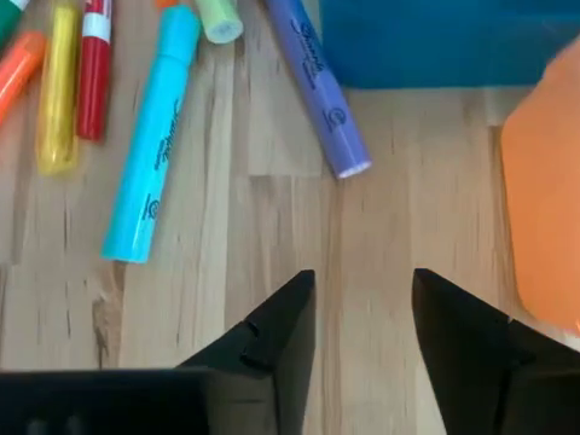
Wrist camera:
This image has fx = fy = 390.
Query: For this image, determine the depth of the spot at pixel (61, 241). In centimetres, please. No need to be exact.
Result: 19cm
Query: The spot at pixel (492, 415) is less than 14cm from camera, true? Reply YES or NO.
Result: YES
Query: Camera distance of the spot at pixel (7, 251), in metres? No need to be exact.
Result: 0.19m
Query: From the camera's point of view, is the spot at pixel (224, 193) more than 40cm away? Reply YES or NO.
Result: NO
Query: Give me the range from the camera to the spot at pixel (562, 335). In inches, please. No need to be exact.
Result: 7in
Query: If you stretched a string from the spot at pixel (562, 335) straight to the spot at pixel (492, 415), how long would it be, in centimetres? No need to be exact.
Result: 16cm
